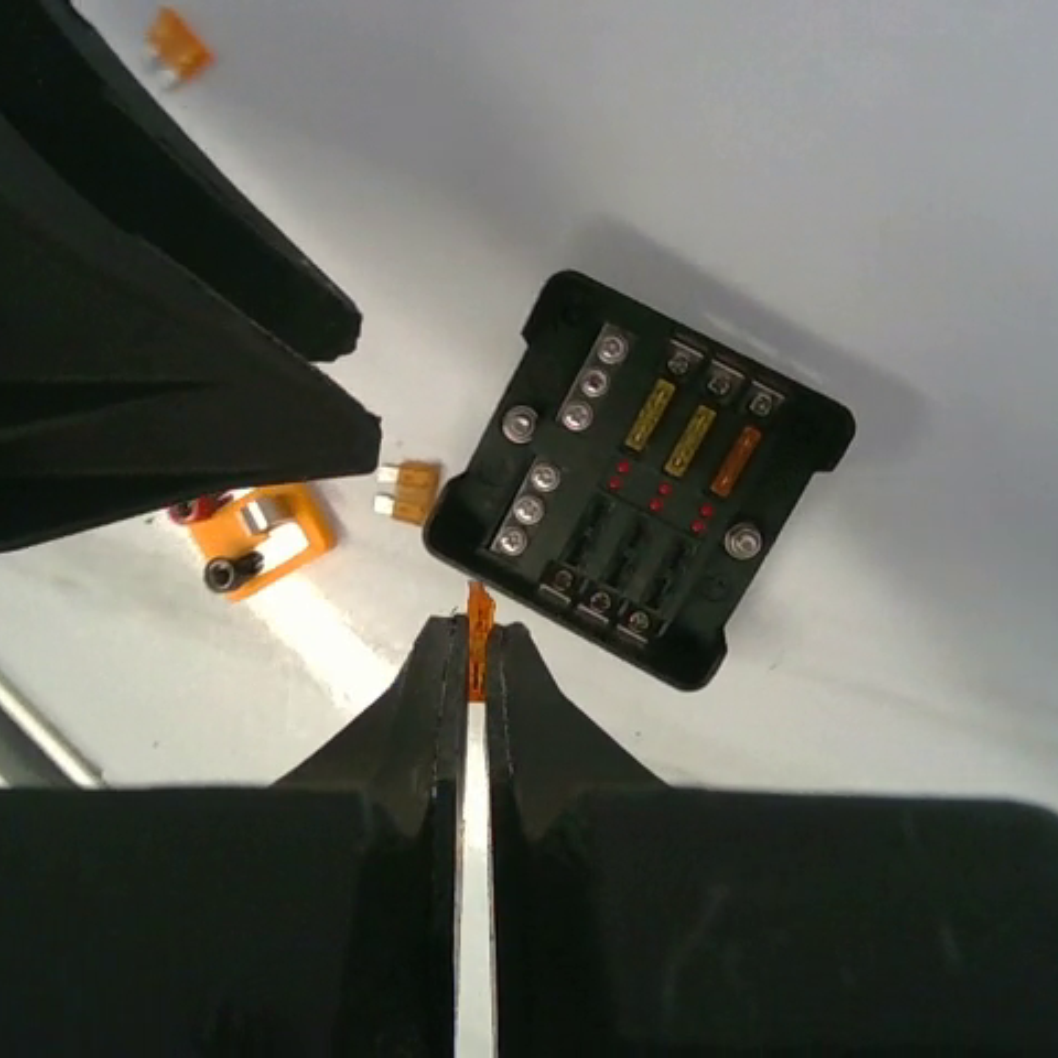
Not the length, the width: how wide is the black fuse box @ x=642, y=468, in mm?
Just about 84 mm.

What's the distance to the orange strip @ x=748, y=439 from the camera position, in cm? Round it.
About 22 cm.

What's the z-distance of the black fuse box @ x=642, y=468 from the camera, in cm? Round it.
Roughly 23 cm from the viewpoint.

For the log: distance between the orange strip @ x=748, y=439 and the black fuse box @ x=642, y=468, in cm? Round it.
~3 cm

